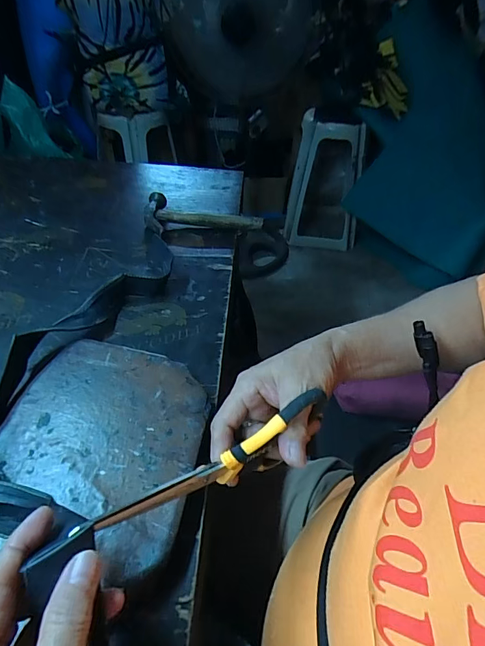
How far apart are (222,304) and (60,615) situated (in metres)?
0.356

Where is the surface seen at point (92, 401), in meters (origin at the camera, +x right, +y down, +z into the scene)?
(-0.138, 0.073, 0.363)

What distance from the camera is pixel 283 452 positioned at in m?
0.276

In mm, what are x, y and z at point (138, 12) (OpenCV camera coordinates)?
(-473, -1407, 1791)

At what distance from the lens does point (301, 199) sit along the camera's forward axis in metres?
1.736

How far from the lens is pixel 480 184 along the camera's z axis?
5.381ft

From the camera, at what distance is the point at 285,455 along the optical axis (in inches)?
10.81

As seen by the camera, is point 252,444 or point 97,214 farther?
point 97,214

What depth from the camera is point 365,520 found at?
0.260 metres

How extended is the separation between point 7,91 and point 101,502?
2100mm

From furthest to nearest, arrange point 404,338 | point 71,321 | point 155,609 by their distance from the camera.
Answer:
point 71,321, point 404,338, point 155,609

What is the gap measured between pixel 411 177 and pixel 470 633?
174.3 cm

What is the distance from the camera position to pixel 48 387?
0.373 m

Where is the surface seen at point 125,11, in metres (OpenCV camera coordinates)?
(-0.526, -1.404, 1.779)

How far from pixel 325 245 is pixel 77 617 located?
6.040ft

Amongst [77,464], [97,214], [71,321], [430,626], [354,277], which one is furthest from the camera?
[354,277]

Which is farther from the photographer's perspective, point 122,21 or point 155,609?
point 122,21

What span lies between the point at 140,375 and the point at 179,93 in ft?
6.000

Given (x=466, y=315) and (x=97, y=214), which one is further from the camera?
(x=97, y=214)

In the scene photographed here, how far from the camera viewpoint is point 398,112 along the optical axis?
4.926 feet

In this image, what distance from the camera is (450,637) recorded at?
0.164 m

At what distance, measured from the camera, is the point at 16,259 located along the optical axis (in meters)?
0.552

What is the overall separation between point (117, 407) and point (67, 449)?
5.3 centimetres
